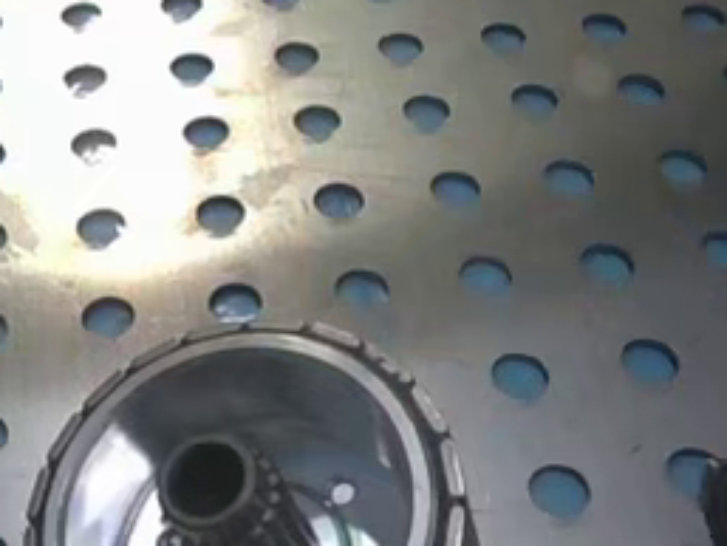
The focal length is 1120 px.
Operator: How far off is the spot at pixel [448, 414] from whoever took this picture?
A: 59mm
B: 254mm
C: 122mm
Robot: C
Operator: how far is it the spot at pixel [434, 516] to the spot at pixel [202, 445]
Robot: 19mm
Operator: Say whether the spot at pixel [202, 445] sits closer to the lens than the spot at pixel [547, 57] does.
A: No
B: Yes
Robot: B
